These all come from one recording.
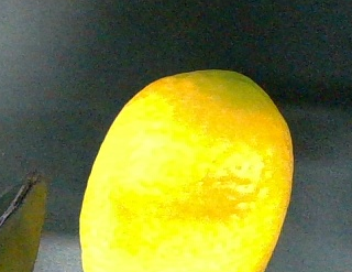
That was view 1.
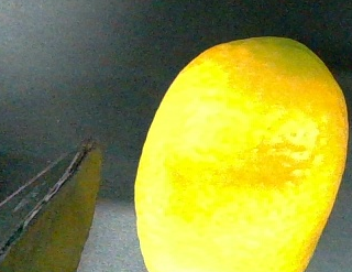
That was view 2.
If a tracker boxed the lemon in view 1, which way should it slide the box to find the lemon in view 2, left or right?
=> right
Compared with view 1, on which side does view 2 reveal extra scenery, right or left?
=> left
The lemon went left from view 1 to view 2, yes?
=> no
